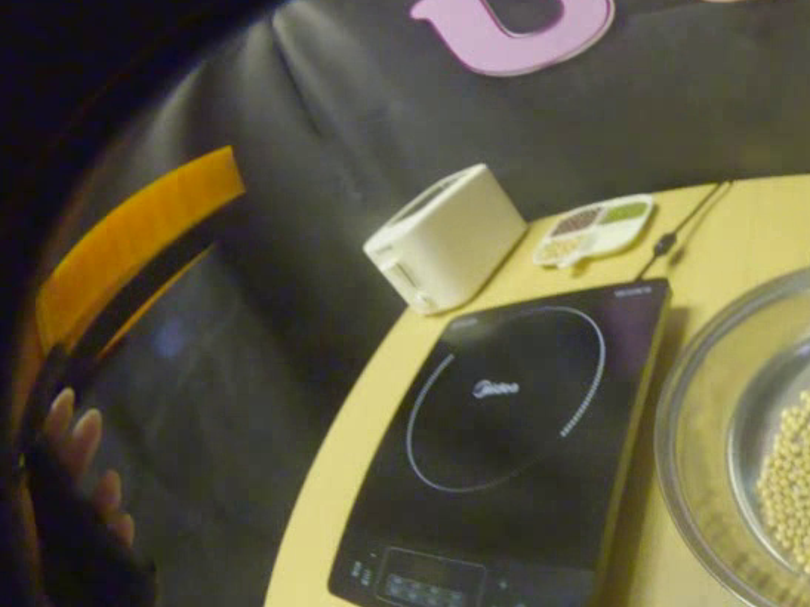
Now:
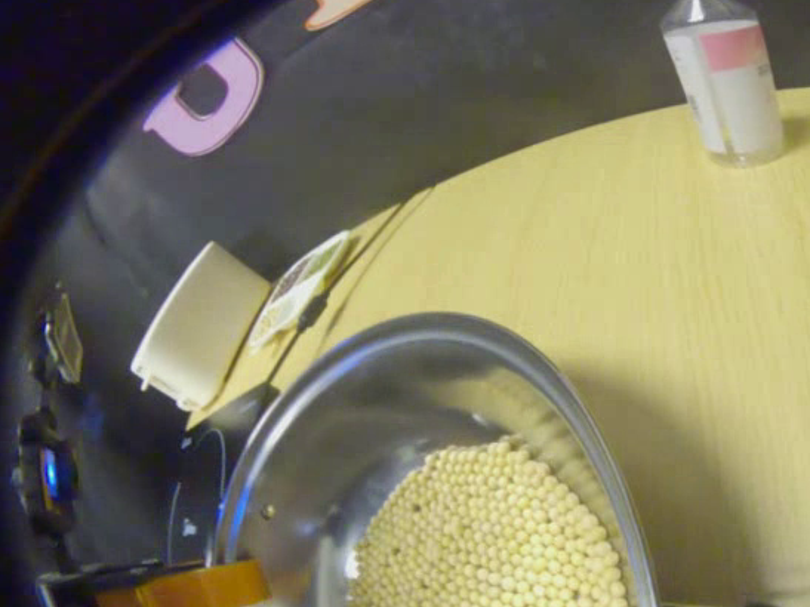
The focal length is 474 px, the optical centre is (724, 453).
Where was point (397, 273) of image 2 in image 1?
[742, 238]
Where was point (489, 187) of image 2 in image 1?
[807, 197]
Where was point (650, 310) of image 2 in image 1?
out of view
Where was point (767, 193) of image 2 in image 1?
out of view
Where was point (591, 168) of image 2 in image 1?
out of view
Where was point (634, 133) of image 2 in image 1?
out of view
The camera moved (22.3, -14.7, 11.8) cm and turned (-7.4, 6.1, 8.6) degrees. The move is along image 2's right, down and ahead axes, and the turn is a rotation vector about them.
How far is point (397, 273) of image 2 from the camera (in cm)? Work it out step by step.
Same point in image 1: (742, 238)
Lens distortion: too large to triangulate
Depth ≈ 32.6 cm
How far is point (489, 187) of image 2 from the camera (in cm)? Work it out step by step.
Same point in image 1: (807, 197)
Lens distortion: too large to triangulate
Depth ≈ 35.5 cm
